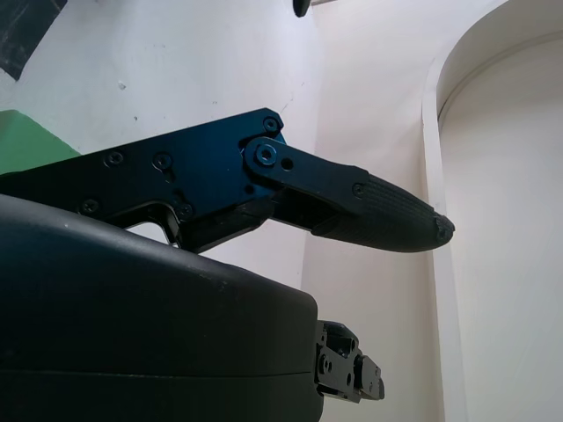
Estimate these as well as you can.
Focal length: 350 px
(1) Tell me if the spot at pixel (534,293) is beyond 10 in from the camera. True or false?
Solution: True.
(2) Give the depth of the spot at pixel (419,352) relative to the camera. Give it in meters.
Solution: Maybe 0.59 m.
